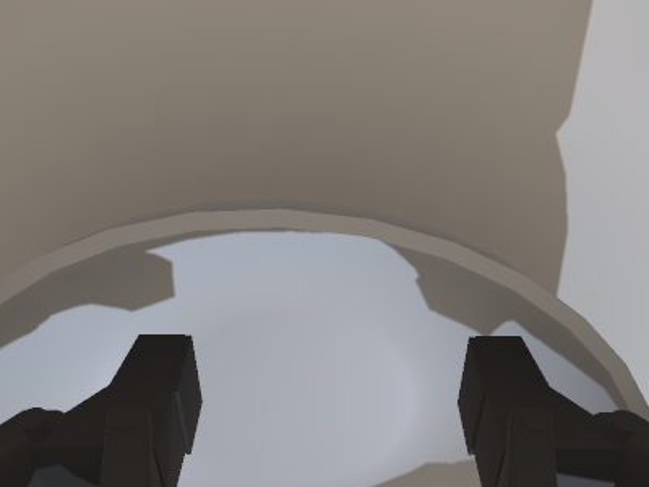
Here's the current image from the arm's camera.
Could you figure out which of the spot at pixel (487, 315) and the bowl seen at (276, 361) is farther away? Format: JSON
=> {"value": "bowl seen at (276, 361)"}
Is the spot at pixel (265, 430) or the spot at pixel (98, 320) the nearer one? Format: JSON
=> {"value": "spot at pixel (98, 320)"}
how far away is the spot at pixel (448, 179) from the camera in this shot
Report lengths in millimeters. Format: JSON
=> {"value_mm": 130}
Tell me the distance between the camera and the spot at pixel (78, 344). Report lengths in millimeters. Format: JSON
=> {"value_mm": 140}
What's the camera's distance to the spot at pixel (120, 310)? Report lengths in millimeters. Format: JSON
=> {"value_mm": 138}
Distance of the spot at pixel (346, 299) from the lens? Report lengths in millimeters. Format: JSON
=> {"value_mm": 142}
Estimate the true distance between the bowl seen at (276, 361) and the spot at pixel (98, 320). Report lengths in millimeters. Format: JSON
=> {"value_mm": 42}
